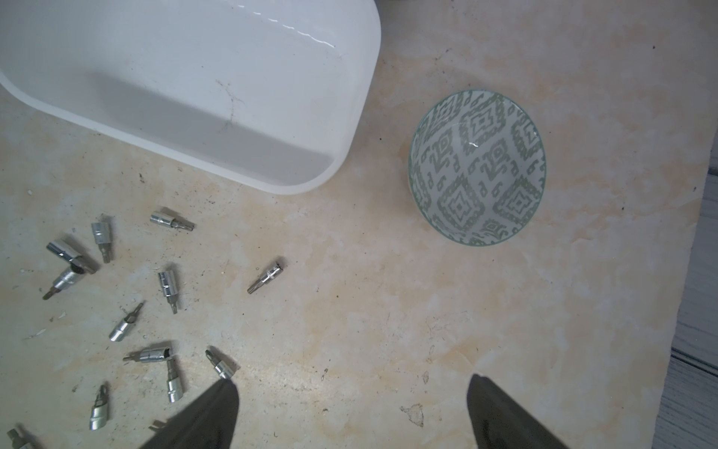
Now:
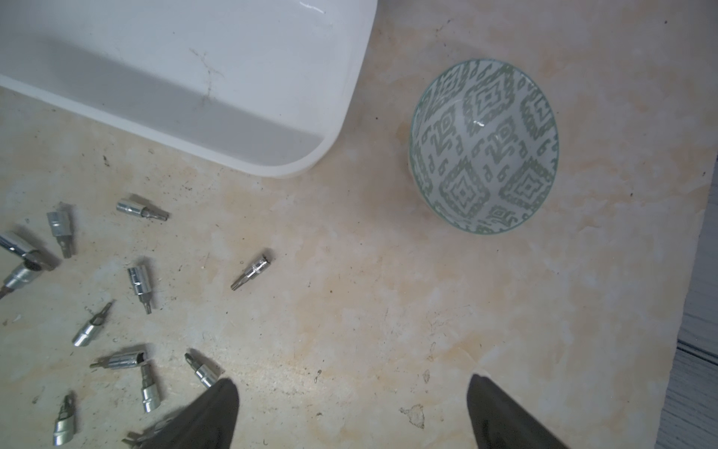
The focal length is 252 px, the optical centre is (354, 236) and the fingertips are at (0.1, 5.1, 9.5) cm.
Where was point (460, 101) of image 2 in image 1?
[457, 124]
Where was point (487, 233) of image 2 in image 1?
[480, 245]
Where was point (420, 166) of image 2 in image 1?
[420, 183]
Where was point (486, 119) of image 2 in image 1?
[481, 140]
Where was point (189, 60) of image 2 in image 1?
[214, 90]
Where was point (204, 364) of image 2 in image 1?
[222, 360]
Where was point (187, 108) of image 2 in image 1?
[212, 131]
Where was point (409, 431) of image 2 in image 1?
[409, 429]
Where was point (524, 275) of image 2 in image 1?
[518, 284]
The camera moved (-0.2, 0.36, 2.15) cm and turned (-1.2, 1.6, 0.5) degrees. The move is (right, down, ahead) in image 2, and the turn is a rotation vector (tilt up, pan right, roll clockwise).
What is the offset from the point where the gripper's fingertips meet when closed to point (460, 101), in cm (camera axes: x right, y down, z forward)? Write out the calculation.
Same point in image 1: (457, 124)
Lens distortion: small
Without the rotation = (457, 124) rotated by (1.2, -1.6, -0.5) degrees = (449, 118)
Shift in y = 118 - 101 = 17 px
Pixels from centre = 118 - 236 = -118 px
Depth = (focal length * move down - pixels from centre * move ahead) / shift = (252 * 0.36 - (-118) * 2.15) / 17 = (90.72 - (-253.7)) / 17 = 344.42 / 17 = 20.3 cm
Right of the camera ~ 8.6 cm
Down from the camera ~ -10.2 cm
From the fingertips = (right, down, depth) - fingertips = (8.6, -10.2, 20.3) - (0.1, 5.1, 9.5) = (8.5, -15.3, 10.8) cm
Between the fingers? no
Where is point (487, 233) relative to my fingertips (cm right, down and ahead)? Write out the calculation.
Same point in image 1: (480, 245)
Lens distortion: small
Without the rotation = (480, 245) rotated by (1.2, -1.6, -0.5) degrees = (471, 239)
Shift in x = 471 - 487 = -16 px
Pixels from centre = 471 - 354 = 117 px
Depth = (focal length * move right - pixels from centre * move ahead) / shift = (252 * (-0.2) - 117 * 2.15) / (-16) = (-50.4 - 251.55) / (-16) = -301.95 / (-16) = 18.9 cm
Right of the camera = (x - centre x) * depth / focal length = (487 - 354) * 18.9 / 252 = 10.0 cm
Down from the camera = (y - centre y) * depth / focal length = (233 - 236) * 18.9 / 252 = -0.2 cm
From the fingertips = (right, down, depth) - fingertips = (10.0, -0.2, 18.9) - (0.1, 5.1, 9.5) = (9.9, -5.3, 9.4) cm
Between the fingers? no
